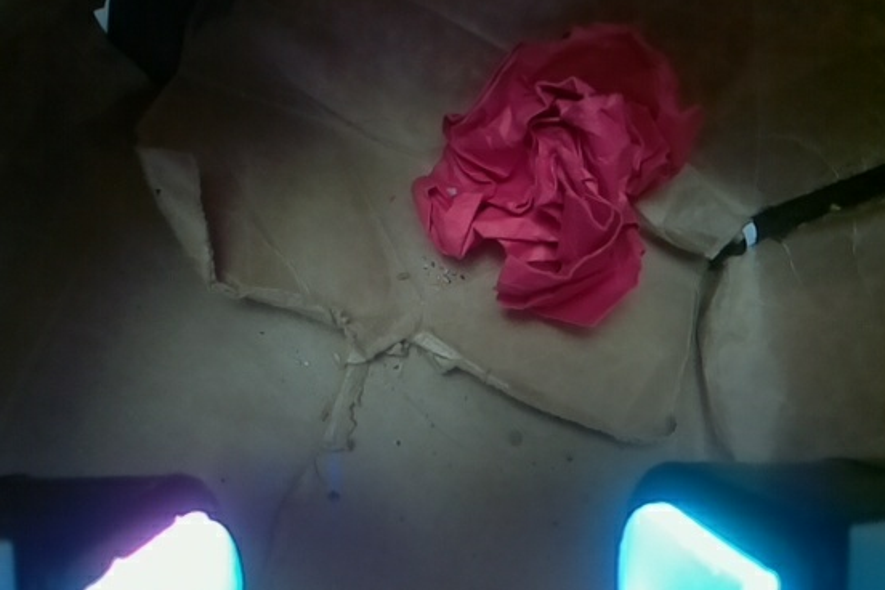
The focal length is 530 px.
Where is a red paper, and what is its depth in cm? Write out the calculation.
Pixel: (579, 127)
Endpoints: (500, 243), (670, 69)
Apparent span = √((670 − 500)² + (243 − 69)²) = 243 px
True span ≈ 5.3 cm
Depth = focal length × true span ÷ apparent span = 530 × 5.3 ÷ 243 = 11.6 cm
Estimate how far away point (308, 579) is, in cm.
11.6
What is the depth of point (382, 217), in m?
0.140
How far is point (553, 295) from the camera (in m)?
0.123
